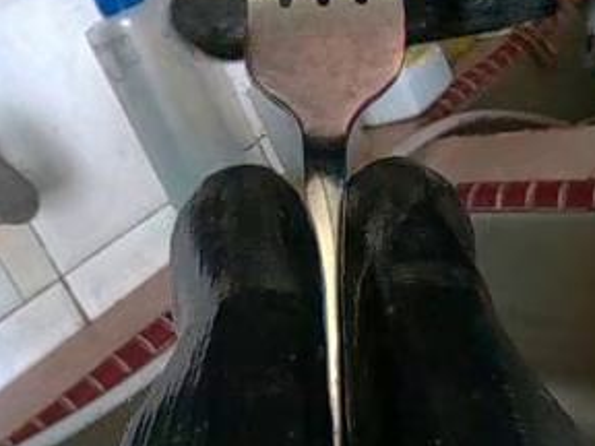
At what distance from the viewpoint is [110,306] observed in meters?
0.567

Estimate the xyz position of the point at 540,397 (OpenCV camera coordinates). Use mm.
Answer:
(19, 14, 66)

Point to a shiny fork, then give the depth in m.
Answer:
[323, 69], 0.113 m

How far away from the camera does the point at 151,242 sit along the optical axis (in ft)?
1.937

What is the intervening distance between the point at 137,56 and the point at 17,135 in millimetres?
92

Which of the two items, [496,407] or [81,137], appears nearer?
[496,407]

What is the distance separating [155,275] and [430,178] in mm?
503

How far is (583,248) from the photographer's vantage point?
0.464 meters

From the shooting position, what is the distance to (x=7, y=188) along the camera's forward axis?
453 mm

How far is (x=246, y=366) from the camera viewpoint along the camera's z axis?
0.065 metres

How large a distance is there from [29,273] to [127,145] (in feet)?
0.368

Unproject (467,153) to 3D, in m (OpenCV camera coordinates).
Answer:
(0.115, -0.047, 0.565)

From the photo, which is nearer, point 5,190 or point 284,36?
point 284,36

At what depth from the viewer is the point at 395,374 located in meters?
0.066

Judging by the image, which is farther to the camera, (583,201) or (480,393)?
(583,201)

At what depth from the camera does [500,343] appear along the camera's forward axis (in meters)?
0.070

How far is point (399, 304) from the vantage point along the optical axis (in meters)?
0.073

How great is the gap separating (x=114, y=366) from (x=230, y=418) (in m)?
0.446
